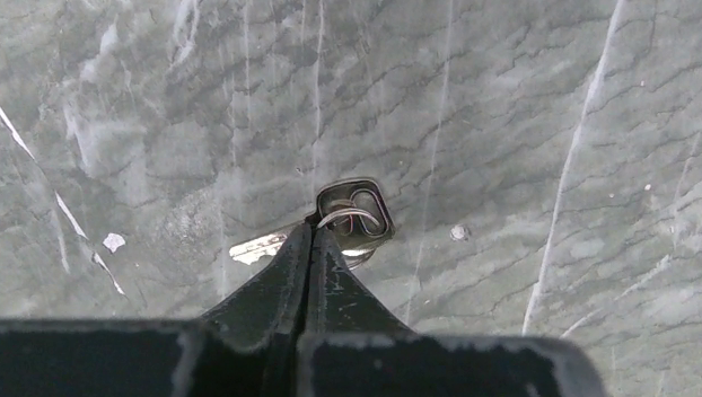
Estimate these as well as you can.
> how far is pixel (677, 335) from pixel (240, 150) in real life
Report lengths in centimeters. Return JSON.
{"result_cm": 16.1}
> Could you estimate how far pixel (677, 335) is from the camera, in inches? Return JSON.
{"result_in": 6.8}
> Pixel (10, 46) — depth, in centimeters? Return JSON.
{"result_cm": 12.7}
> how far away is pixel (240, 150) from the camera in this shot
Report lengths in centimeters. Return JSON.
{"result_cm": 14.1}
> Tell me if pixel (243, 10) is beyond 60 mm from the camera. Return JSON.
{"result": true}
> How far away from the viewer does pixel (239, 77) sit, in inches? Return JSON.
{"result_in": 5.2}
